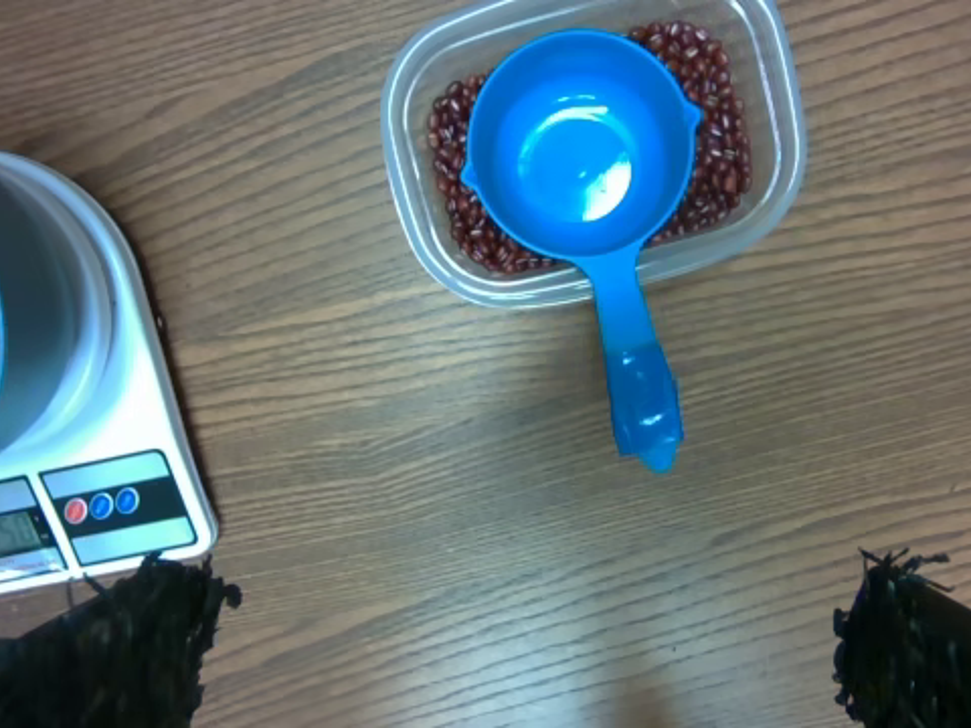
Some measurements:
Q1. What's the along-axis gap between the gripper tips and the scale at (85,498)? Tell me briefly.
A1. Around 20.2 cm forward.

Q2. What's the along-axis gap between the gripper tips and the small blue scoop at (585,120)? Tell me briefly.
A2. Around 23.9 cm forward.

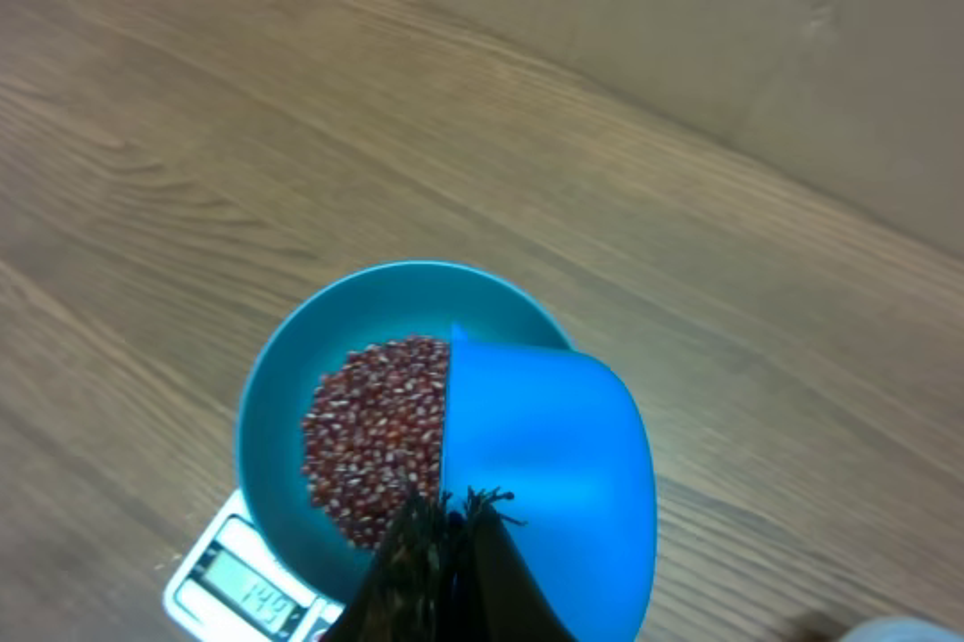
Q3. What's the along-axis gap between the gripper tips and the scale at (236,598)? Tell me briefly.
A3. Around 15.0 cm forward.

Q4. What's the along-axis gap between the gripper tips and the bowl at (406,296)? Tell me briefly.
A4. Around 22.1 cm forward.

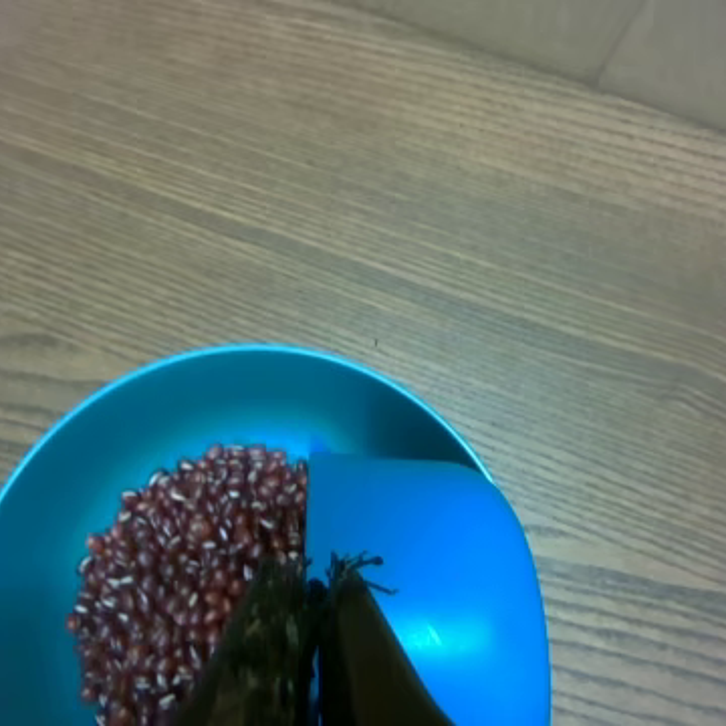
Q5. What's the along-axis gap between the gripper tips and the bright blue bowl at (283,396)? Tell me briefly.
A5. Around 13.6 cm forward.

